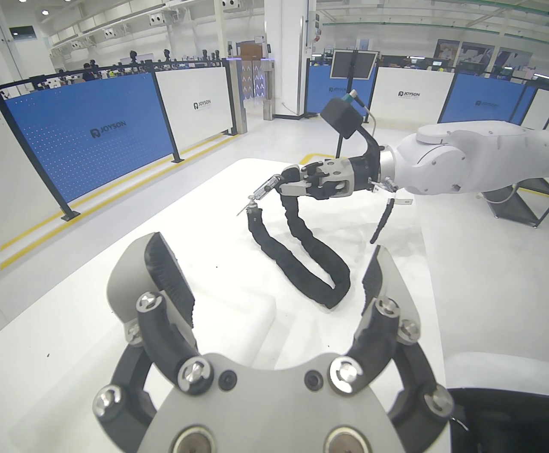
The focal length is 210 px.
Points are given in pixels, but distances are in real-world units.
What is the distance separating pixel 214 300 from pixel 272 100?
4.71 metres

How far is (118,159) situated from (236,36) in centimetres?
399.4

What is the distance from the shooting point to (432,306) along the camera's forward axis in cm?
28.5

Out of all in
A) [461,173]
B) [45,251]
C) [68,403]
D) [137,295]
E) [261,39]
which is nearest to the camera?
[137,295]

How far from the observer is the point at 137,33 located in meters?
4.16

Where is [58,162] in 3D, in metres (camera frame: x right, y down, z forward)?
(-1.847, -0.610, 1.688)

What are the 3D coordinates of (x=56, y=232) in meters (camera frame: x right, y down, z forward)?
(-1.865, 0.007, 1.710)

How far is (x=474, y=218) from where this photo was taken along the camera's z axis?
1636 mm

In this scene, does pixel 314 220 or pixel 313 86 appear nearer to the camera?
pixel 314 220

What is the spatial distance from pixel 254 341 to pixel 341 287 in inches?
5.85

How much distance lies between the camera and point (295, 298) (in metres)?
0.31

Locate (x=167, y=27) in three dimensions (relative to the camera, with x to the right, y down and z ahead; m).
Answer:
(-2.108, -4.323, 4.025)

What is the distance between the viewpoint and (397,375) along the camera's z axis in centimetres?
22.5

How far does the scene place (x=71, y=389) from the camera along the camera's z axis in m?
0.18

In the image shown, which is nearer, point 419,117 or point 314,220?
point 314,220

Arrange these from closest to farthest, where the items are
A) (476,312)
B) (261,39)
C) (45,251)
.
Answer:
(476,312) → (45,251) → (261,39)

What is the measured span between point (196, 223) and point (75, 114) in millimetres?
2191

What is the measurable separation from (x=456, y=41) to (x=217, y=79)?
4.08 meters

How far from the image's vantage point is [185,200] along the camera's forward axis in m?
0.53

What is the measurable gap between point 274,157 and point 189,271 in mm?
2543

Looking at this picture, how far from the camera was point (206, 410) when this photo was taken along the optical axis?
5.0 cm

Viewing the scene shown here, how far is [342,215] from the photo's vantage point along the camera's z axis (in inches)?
17.80

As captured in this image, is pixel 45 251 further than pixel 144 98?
No
